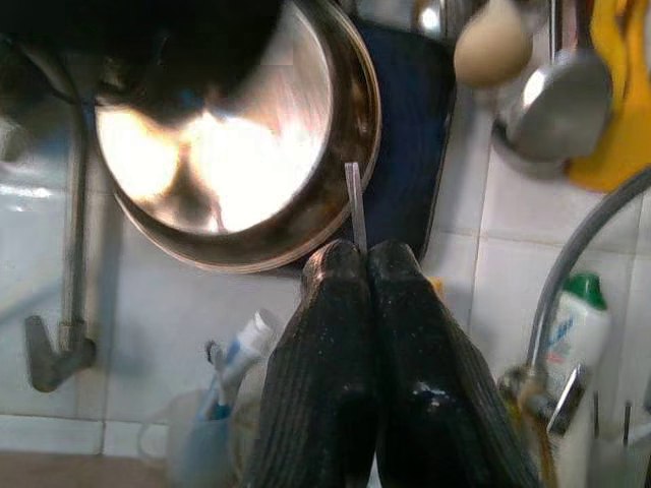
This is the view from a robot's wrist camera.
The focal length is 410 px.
How far from the camera would you say the hanging steel pan at (234,154) is? A rough figure will do.
About 341 millimetres.
What distance separates point (473,260) from the camera? A rough figure will do.
About 454 millimetres.
Quick check: how far is point (587,289) from the hanging steel pan at (234,154)? A rough figure will do.
About 375 millimetres.
What distance is point (50,440) from the camera at? A rough figure will do.
About 419 millimetres.
